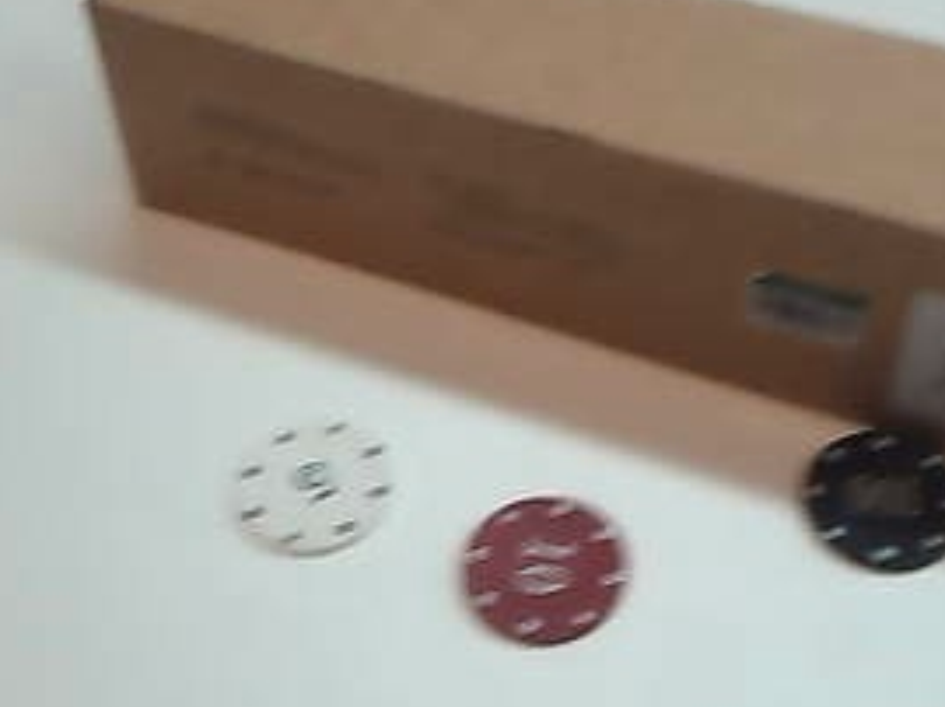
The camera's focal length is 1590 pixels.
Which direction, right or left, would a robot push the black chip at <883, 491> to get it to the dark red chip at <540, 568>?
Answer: left
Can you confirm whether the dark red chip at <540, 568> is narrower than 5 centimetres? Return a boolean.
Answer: True
